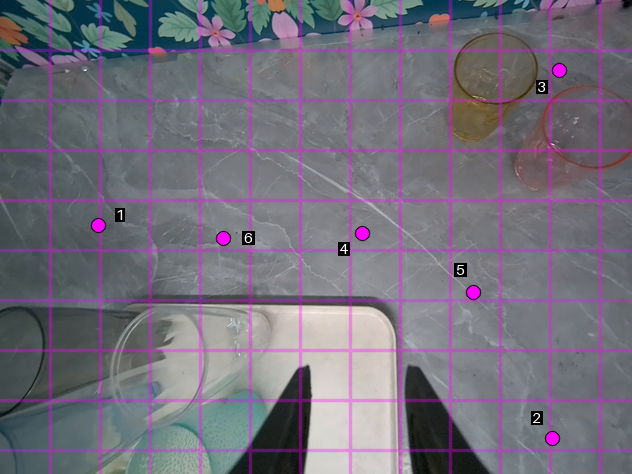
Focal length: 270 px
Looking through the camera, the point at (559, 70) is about 32 cm away.
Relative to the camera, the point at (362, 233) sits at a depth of 35 cm.
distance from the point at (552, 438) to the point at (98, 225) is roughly 65 cm
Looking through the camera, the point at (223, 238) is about 40 cm away.
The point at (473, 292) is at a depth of 30 cm.
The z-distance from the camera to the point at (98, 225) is 47 cm.
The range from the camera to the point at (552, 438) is 25 cm.
